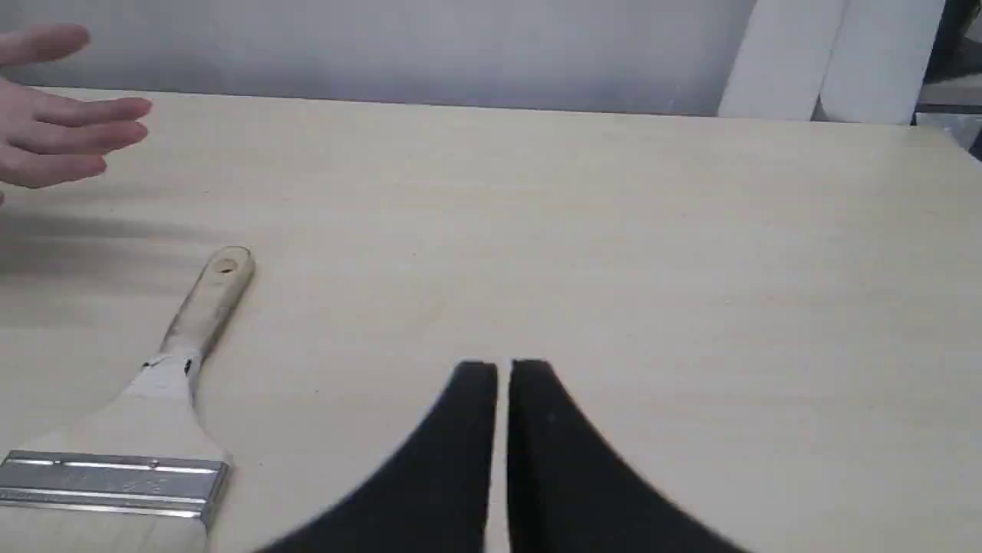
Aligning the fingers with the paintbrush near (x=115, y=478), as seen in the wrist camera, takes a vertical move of thirteen centimetres down.
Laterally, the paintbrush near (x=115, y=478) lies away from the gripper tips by sixteen centimetres to the left.
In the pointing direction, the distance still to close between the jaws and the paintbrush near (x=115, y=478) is fourteen centimetres.
